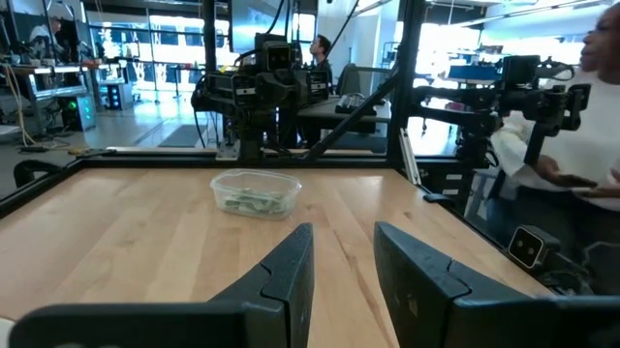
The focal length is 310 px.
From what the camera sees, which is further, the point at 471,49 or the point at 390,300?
the point at 471,49

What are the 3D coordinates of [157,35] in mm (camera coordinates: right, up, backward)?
(-2183, 2006, -4375)

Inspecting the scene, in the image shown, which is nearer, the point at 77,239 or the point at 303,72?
the point at 77,239

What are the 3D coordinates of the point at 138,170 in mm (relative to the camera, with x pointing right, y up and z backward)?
(-385, 15, -688)

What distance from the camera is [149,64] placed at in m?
4.524

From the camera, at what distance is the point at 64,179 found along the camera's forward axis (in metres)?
0.611

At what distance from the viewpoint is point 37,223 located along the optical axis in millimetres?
453

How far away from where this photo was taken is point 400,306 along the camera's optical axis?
0.083 meters

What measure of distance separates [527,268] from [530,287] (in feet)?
0.109

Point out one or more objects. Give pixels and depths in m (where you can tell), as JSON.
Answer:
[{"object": "person", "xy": [591, 106]}, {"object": "tub", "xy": [256, 193], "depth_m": 0.506}]

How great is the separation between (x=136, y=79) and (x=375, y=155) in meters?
4.871

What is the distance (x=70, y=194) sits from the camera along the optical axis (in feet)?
1.805

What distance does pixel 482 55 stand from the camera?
14.237ft

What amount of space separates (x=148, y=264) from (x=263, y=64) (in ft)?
1.284

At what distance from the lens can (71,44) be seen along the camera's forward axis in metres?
4.167

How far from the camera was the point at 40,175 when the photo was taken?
587mm

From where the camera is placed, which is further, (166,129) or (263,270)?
(166,129)

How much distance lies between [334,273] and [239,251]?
0.129 meters
